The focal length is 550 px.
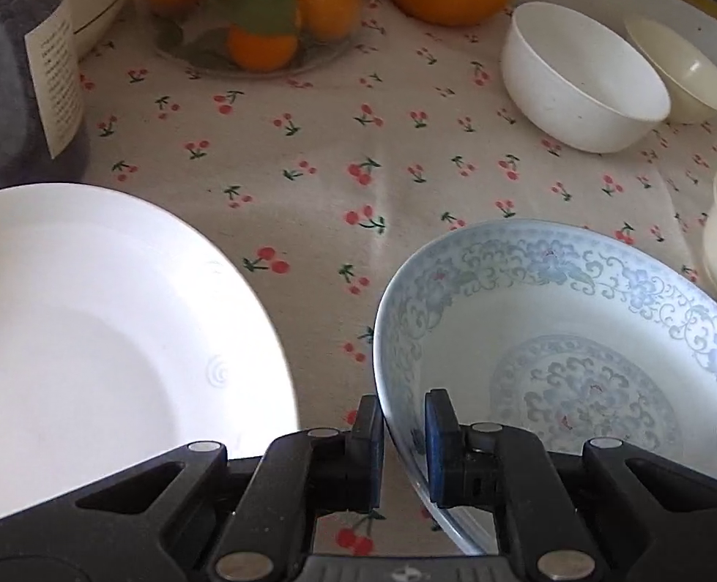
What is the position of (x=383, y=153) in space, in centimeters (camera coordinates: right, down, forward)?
(1.1, -6.6, 25.6)

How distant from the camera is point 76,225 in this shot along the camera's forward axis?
0.174 metres

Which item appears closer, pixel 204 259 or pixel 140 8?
pixel 204 259

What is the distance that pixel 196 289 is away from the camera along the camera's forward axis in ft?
0.572

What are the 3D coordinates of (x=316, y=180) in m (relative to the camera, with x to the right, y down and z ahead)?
(-0.019, -0.048, 0.234)

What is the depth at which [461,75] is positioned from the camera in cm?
30.7

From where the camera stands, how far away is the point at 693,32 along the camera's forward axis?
0.401m

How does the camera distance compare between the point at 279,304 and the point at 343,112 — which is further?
the point at 343,112

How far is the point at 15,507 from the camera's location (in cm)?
14.0

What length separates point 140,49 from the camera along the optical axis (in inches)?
10.14

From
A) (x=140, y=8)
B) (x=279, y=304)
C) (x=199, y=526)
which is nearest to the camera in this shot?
(x=199, y=526)

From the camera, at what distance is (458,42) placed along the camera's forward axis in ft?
1.079

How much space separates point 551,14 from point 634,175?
0.117 metres

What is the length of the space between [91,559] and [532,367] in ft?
0.548

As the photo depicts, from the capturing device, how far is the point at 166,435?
0.164 meters

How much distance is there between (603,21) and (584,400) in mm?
380

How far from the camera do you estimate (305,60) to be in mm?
269

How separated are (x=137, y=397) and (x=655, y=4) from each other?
1.622ft

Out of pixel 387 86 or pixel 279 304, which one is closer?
pixel 279 304

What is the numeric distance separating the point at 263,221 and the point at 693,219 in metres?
0.267

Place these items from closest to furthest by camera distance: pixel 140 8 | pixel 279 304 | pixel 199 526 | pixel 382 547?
pixel 199 526 → pixel 382 547 → pixel 279 304 → pixel 140 8

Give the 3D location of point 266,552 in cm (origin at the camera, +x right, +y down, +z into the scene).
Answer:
(-1.2, 3.4, 6.4)

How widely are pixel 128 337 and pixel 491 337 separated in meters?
0.129
